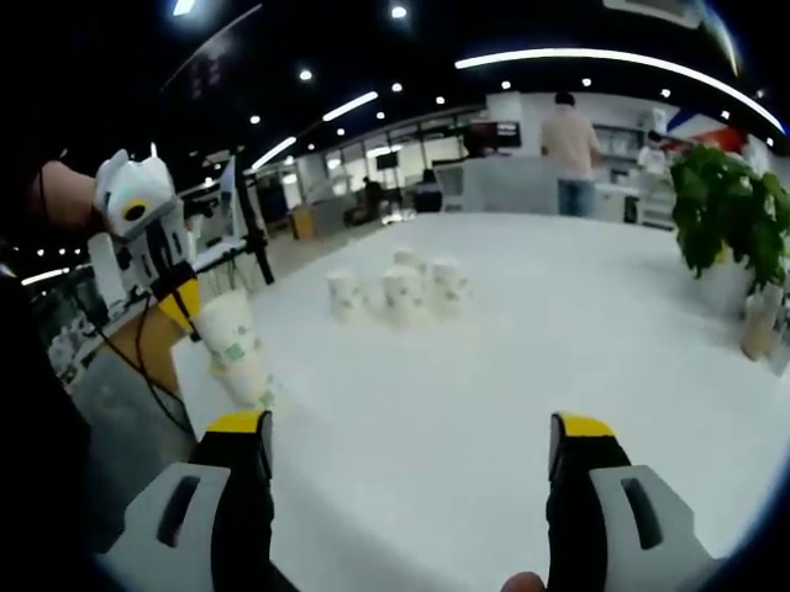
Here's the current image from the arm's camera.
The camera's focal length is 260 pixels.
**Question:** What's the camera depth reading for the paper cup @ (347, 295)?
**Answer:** About 15.7 inches from the camera.

